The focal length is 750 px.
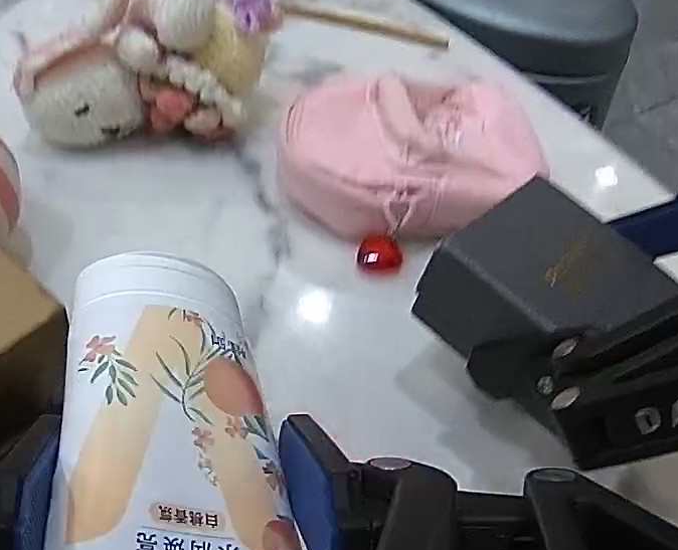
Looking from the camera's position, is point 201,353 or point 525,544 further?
point 201,353

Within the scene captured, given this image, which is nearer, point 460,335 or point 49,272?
point 460,335

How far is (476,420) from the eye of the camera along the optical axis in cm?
27.4

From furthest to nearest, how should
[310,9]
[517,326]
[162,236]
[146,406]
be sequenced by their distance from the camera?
[310,9], [162,236], [517,326], [146,406]

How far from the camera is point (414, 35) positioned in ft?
1.537

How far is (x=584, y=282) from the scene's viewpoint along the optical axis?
0.773 ft

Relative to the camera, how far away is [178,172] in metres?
0.347

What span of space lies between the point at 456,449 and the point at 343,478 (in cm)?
15.6

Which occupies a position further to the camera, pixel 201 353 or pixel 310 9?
pixel 310 9

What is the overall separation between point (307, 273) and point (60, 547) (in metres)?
0.211

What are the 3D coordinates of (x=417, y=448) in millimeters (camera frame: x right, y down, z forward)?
(29, 61, 262)

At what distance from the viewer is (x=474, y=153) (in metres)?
0.334

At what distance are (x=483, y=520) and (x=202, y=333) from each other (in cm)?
7.7

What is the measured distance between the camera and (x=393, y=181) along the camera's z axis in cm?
30.9

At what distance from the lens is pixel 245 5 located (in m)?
0.340

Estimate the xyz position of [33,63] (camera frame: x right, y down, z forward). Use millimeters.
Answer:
(-133, -95, 306)

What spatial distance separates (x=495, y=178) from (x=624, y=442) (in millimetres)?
180

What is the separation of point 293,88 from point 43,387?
23.9cm

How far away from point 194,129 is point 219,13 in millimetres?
56

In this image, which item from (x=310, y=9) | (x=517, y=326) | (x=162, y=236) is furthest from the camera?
(x=310, y=9)

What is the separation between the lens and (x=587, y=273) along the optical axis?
239mm

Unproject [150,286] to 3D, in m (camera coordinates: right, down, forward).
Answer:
(-0.041, 0.002, 0.159)

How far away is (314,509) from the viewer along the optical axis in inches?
4.69
